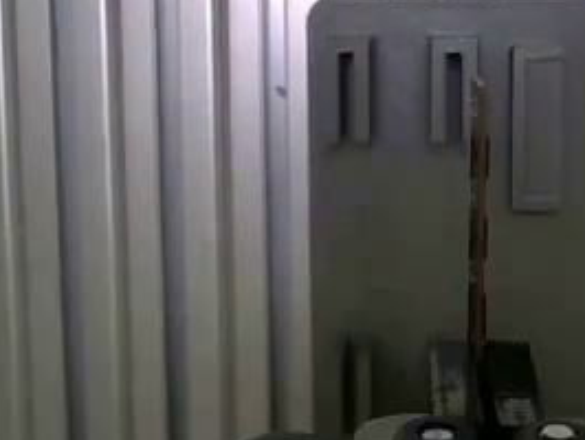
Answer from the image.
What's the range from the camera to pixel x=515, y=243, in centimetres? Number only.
31.0
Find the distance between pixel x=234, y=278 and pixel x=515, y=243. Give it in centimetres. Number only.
10.6
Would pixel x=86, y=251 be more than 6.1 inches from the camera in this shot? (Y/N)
Y
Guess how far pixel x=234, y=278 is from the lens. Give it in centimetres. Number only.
33.9
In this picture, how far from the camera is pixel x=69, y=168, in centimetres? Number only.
34.0
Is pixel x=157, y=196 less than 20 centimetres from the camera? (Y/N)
N
